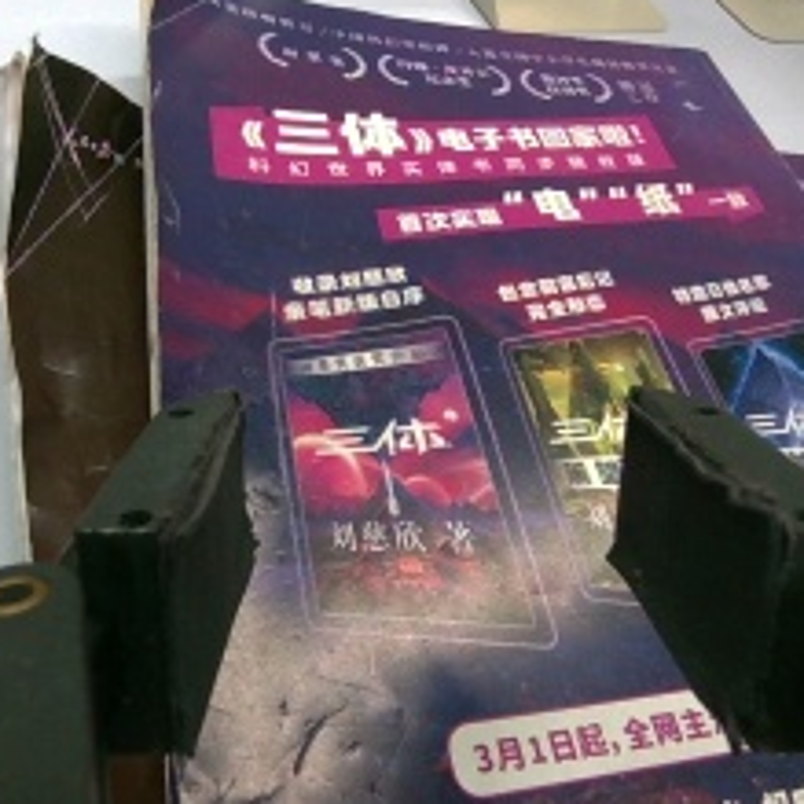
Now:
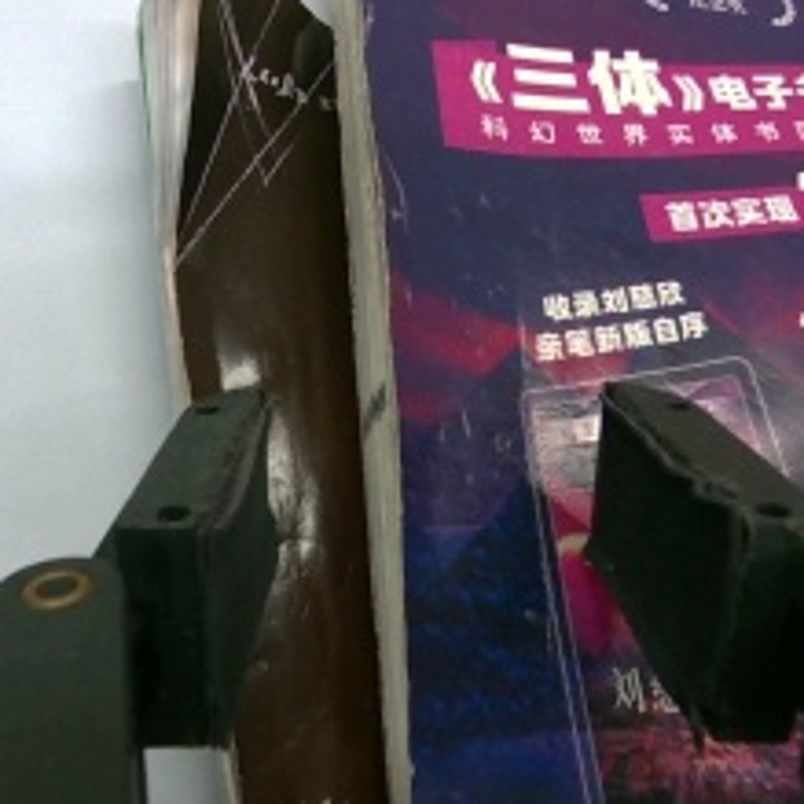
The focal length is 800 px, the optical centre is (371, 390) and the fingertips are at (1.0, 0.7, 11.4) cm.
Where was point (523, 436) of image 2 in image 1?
[268, 369]
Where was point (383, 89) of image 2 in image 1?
[165, 139]
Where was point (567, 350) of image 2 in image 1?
[309, 313]
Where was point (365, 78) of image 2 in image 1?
[150, 132]
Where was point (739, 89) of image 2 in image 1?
[462, 137]
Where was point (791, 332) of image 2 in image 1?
[490, 298]
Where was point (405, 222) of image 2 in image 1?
[178, 227]
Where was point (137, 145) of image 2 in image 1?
out of view
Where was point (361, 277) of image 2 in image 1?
[148, 271]
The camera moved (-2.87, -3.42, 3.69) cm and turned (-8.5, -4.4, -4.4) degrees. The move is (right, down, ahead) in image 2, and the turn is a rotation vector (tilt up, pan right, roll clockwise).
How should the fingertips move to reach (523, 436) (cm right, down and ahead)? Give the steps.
In image 1: (268, 369)
Lens distortion: small
Without the rotation = (268, 369) rotated by (8.5, 4.4, 4.4) degrees = (335, 244)
Disparity in y = 244 - 436 = -192 px
Pixels from centre = 244 - 390 = -146 px
Depth = (focal length × move down - pixels from centre × move ahead) / disparity = (800 × (-3.42) - (-146) × 3.69) / (-192) = (-2736 - (-538.74)) / (-192) = -2197.26 / (-192) = 11.4 cm
Right of the camera = (x - centre x) × depth / focal length = (523 - 371) × 11.4 / 800 = 2.2 cm
Down from the camera = (y - centre y) × depth / focal length = (436 - 390) × 11.4 / 800 = 0.7 cm
Offset = (right, down, depth) - fingertips = (2.2, 0.7, 11.4) - (1.0, 0.7, 11.4) = (1.2, 0.0, 0.0) cm
If I closed now, would that point be between the fingertips? yes
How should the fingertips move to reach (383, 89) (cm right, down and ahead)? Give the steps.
In image 1: (165, 139)
Lens distortion: small
Without the rotation = (165, 139) rotated by (8.5, 4.4, 4.4) degrees = (244, -7)
Disparity in x = 244 - 383 = -139 px
Pixels from centre = 244 - 371 = -127 px
Depth = (focal length × move right - pixels from centre × move ahead) / disparity = (800 × (-2.87) - (-127) × 3.69) / (-139) = (-2296 - (-468.63)) / (-139) = -1827.37 / (-139) = 13.1 cm
Right of the camera = (x - centre x) × depth / focal length = (383 - 371) × 13.1 / 800 = 0.2 cm
Down from the camera = (y - centre y) × depth / focal length = (89 - 390) × 13.1 / 800 = -4.9 cm
Offset = (right, down, depth) - fingertips = (0.2, -4.9, 13.1) - (1.0, 0.7, 11.4) = (-0.8, -5.6, 1.7) cm
If I closed now, would that point be between the fingertips? no
